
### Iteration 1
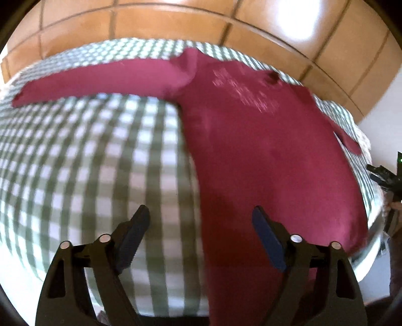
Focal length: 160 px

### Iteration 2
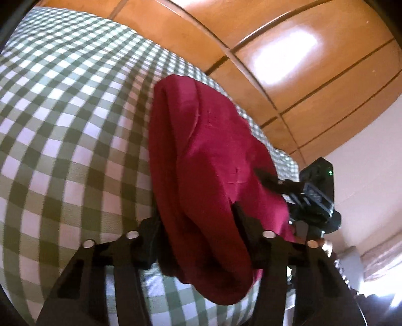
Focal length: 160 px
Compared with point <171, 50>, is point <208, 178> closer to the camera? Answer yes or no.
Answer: Yes.
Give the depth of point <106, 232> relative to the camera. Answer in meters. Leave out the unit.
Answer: 0.080
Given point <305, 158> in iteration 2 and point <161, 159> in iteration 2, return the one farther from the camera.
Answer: point <305, 158> in iteration 2
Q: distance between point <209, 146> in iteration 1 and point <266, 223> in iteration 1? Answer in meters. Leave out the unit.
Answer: 0.112
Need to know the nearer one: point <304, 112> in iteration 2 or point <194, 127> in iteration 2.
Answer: point <194, 127> in iteration 2
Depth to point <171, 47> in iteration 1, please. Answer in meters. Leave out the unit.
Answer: 0.368
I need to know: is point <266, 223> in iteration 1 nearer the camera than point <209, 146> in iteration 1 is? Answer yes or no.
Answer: Yes.
